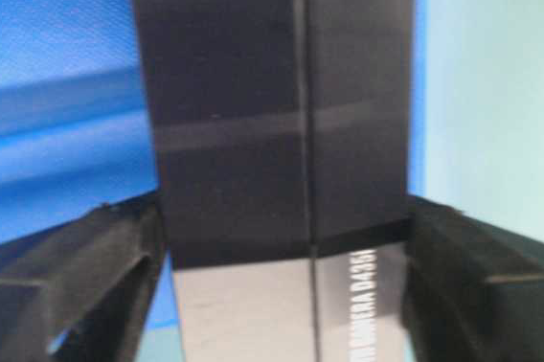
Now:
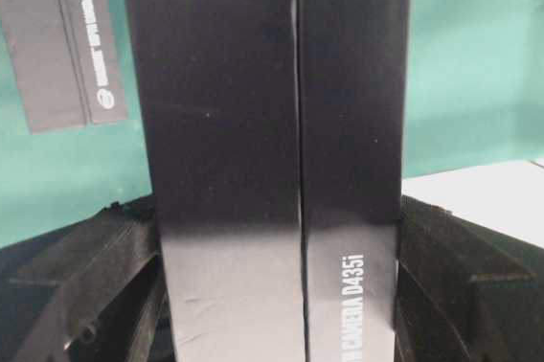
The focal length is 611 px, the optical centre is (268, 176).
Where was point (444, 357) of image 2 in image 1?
on the gripper
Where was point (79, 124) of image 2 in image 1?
out of view
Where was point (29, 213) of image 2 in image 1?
out of view
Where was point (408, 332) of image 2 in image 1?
on the gripper
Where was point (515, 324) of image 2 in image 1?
on the gripper
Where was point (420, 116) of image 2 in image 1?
out of view
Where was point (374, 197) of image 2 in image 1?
moved
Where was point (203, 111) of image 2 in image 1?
moved
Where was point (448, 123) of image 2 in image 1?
out of view
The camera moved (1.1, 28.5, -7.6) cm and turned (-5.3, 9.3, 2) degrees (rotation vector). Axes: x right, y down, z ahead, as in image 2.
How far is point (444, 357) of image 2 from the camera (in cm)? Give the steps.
Same point in image 1: it moves with the camera, so can't triangulate
Depth: about 12.4 cm
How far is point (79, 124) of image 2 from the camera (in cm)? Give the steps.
Same point in image 1: out of view, so can't triangulate
Depth: about 34.8 cm
